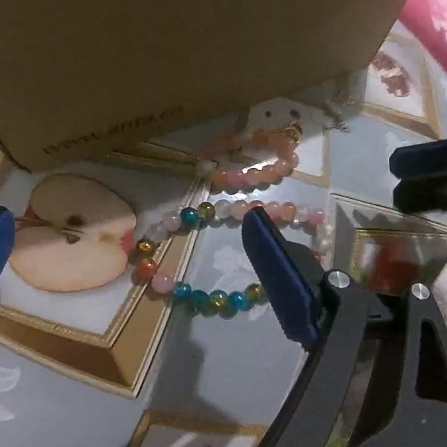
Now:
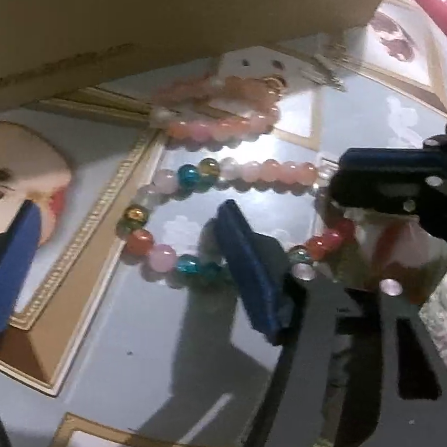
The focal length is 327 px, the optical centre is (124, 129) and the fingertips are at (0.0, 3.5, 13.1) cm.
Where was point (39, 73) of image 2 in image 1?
[104, 134]
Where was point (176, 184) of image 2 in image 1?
[220, 222]
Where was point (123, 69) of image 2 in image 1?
[168, 125]
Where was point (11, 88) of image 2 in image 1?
[78, 146]
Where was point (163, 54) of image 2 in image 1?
[205, 114]
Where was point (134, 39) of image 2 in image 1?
[182, 102]
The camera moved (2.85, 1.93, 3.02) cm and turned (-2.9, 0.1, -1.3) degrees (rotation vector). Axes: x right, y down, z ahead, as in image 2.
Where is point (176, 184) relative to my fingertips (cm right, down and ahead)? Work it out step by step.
Match in image 1: (220, 222)
Lens distortion: too large to triangulate
Estimated depth ~ 13.9 cm
Right of the camera = (x - centre x) * depth / focal length = (176 - 124) * 13.9 / 327 = 2.2 cm
Down from the camera = (y - centre y) * depth / focal length = (184 - 129) * 13.9 / 327 = 2.3 cm
From the fingertips = (right, down, depth) - fingertips = (2.2, 2.3, 13.9) - (0.0, 3.5, 13.1) = (2.2, -1.2, 0.8) cm
Between the fingers? maybe
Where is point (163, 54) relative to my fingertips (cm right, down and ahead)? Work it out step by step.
Match in image 1: (205, 114)
Lens distortion: small
Without the rotation = (205, 114) rotated by (2.9, -0.1, 1.3) degrees = (205, 99)
Shift in y = 99 - 54 = 45 px
Pixels from centre = 99 - 129 = -30 px
Depth = (focal length * move down - pixels from centre * move ahead) / shift = (327 * 1.93 - (-30) * 3.02) / 45 = (631.11 - (-90.6)) / 45 = 721.71 / 45 = 16.0 cm
Right of the camera = (x - centre x) * depth / focal length = (163 - 124) * 16.0 / 327 = 1.9 cm
Down from the camera = (y - centre y) * depth / focal length = (54 - 129) * 16.0 / 327 = -3.7 cm
From the fingertips = (right, down, depth) - fingertips = (1.9, -3.7, 16.0) - (0.0, 3.5, 13.1) = (1.9, -7.2, 2.9) cm
Between the fingers? no
